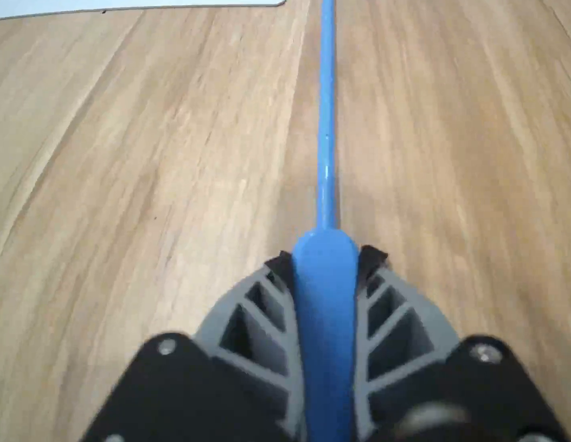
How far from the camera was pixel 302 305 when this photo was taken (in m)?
0.11

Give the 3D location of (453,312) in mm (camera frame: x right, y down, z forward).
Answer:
(50, 28, 115)

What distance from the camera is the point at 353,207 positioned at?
0.449 ft

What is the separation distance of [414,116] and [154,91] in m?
0.12

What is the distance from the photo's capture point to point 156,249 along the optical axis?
13.6 centimetres

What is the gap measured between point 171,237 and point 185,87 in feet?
0.26

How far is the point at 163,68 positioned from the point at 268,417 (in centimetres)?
17.2

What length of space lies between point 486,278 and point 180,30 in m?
0.19

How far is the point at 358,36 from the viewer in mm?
187

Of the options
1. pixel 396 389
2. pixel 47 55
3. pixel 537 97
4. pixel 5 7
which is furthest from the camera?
pixel 5 7

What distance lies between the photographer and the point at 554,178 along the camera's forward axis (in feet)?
0.44

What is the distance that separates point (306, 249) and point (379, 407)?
0.177ft

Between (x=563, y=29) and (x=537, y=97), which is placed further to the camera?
(x=563, y=29)

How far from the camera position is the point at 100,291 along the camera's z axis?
0.13 metres

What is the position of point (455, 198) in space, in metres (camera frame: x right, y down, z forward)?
(0.061, -0.007, 0.134)

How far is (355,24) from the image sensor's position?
7.62 inches

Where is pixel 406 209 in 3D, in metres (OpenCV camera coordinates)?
(0.042, -0.003, 0.134)

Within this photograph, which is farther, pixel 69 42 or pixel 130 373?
pixel 69 42

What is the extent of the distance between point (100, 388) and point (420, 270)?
10.2 centimetres

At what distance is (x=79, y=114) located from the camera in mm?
176

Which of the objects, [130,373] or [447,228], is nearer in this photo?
[130,373]

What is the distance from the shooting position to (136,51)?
19.7 centimetres

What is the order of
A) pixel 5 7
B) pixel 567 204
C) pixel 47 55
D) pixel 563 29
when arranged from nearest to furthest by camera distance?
pixel 567 204 < pixel 563 29 < pixel 47 55 < pixel 5 7
